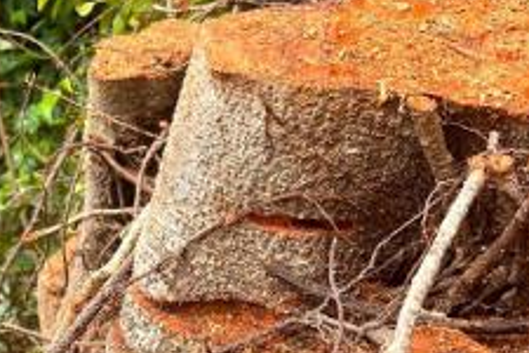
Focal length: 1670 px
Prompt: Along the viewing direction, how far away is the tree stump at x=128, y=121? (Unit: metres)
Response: 1.82 meters

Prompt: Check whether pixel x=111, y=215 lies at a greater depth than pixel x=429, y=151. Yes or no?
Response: yes

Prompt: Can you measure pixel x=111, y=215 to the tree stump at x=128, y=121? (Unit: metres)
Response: 0.13 meters

